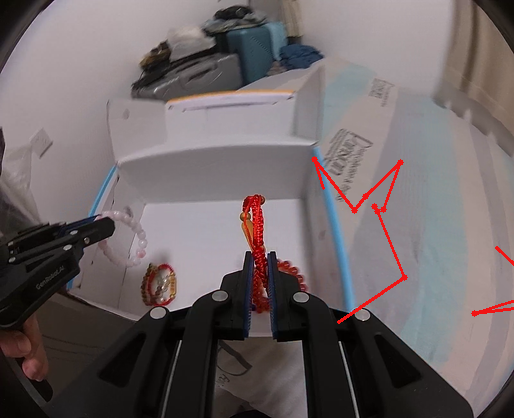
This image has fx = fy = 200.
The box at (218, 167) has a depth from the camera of twenty-nine centimetres.
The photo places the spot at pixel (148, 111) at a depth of thirty-six centimetres.
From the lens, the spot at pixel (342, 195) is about thirty-six centimetres away.
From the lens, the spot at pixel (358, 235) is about thirty centimetres away.
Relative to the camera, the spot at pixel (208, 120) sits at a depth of forty-five centimetres.
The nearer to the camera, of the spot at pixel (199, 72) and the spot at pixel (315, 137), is the spot at pixel (315, 137).
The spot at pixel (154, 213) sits thirty-five centimetres from the camera.
